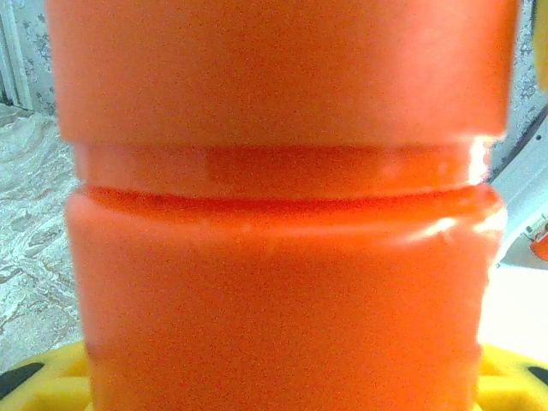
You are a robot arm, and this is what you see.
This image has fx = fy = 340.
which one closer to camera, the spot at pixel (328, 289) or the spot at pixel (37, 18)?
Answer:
The spot at pixel (328, 289).
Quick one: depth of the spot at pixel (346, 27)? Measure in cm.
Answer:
4.1 cm.
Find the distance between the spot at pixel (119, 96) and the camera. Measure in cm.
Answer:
4.6 cm.
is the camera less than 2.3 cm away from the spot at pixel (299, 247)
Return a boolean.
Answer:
False
